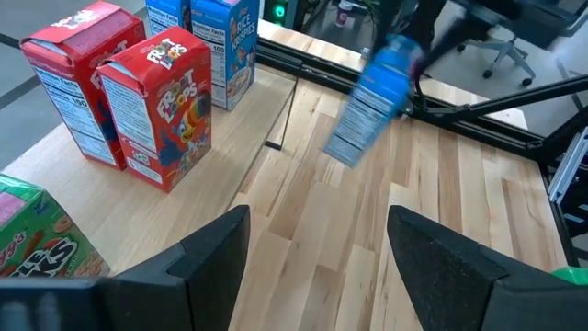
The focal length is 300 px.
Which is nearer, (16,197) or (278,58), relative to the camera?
(16,197)

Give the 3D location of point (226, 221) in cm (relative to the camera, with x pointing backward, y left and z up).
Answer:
(-9.0, 2.1, -1.6)

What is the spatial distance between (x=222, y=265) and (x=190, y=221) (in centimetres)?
20.7

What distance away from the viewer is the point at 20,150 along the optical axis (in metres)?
1.35

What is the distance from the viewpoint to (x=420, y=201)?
521 mm

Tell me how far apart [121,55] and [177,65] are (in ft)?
0.11

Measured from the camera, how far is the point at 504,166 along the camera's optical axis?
24.46 inches

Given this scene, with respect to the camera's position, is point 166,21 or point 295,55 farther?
point 295,55

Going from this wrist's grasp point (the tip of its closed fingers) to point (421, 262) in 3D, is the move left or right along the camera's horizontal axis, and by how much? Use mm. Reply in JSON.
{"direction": "right", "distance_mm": 25}

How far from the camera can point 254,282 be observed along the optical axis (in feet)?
1.27

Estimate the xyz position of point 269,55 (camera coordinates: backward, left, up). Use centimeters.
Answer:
(-67.6, 6.0, 25.5)

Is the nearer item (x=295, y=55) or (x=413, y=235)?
(x=413, y=235)

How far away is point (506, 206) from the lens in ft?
1.82

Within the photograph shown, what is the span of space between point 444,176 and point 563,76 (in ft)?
10.79

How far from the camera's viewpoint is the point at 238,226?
8.8 cm

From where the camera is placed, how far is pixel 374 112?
10.90 inches

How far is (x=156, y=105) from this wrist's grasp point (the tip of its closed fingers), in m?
0.16

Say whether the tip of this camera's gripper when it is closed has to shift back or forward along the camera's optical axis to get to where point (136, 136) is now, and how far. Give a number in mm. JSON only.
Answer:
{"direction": "forward", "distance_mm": 118}

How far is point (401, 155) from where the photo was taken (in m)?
0.58

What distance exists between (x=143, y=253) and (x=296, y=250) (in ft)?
0.74

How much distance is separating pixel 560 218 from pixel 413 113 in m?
0.34

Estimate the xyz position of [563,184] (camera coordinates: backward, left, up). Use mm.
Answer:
(-581, -529, -33)

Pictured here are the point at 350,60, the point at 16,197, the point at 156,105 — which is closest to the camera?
the point at 16,197

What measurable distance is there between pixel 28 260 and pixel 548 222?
72.8cm

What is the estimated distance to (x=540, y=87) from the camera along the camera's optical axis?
0.56 m

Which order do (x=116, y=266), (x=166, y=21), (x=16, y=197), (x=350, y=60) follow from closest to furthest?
(x=16, y=197) < (x=116, y=266) < (x=166, y=21) < (x=350, y=60)

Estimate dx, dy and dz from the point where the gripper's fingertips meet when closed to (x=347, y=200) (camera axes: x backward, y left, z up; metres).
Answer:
(-0.384, -0.076, -0.036)
